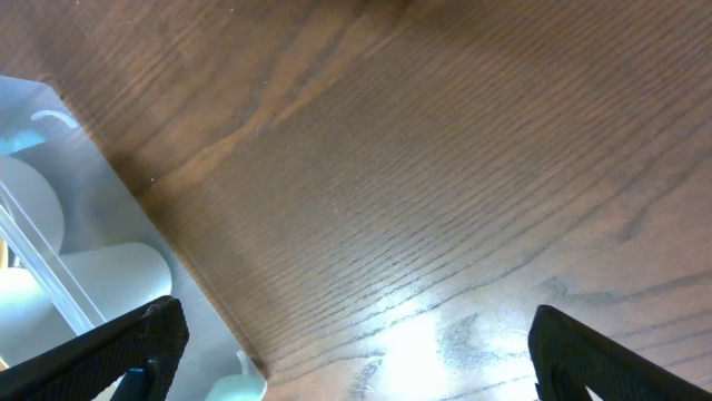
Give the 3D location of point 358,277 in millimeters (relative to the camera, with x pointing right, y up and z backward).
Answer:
(4, -56, -255)

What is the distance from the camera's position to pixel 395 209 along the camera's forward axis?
0.788 feet

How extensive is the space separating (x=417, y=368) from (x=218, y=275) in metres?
0.164

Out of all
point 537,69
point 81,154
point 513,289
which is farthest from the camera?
point 81,154

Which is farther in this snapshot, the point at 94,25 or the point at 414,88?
the point at 94,25

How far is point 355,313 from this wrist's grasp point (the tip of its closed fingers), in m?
0.174

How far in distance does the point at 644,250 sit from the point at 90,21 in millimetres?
398

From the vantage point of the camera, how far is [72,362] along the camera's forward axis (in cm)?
6.4

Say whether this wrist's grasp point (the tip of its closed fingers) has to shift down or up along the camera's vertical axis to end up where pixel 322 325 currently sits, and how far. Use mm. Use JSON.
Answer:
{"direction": "down", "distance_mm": 60}

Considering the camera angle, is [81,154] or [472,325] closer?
[472,325]

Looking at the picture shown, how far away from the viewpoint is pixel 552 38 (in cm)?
20.3

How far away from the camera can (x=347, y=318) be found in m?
0.264

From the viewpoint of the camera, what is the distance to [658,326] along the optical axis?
22.3cm

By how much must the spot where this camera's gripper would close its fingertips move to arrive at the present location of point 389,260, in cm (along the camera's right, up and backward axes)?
(2.6, -0.7, -15.4)

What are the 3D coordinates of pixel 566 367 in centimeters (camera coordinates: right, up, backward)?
(4.8, -3.8, -8.0)

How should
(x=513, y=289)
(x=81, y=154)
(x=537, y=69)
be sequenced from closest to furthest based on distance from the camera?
(x=537, y=69), (x=513, y=289), (x=81, y=154)

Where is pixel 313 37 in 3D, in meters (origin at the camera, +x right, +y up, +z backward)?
(-0.025, 0.102, -0.228)

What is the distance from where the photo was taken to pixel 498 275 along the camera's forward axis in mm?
236

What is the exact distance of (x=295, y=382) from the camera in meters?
0.284

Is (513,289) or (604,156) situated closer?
(604,156)

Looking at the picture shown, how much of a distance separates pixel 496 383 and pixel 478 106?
0.624 ft

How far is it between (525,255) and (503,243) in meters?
0.016

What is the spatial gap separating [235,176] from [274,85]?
0.230ft

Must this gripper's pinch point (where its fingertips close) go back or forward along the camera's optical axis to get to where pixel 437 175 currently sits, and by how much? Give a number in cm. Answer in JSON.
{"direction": "forward", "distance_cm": 13.6}

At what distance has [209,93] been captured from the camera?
249 millimetres

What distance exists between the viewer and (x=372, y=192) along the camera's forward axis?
0.791 ft

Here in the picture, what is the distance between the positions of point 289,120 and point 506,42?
0.462 feet
